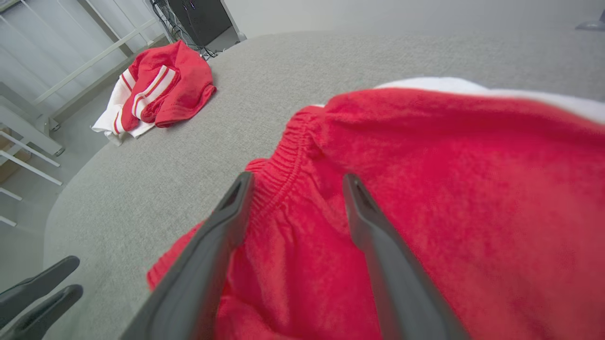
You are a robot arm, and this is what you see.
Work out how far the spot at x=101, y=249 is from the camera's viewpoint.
18.4 cm.
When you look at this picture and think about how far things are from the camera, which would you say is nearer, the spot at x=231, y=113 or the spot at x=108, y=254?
The spot at x=108, y=254.
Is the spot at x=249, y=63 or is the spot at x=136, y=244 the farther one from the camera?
The spot at x=249, y=63.
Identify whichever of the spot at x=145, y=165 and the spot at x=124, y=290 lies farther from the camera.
The spot at x=145, y=165.
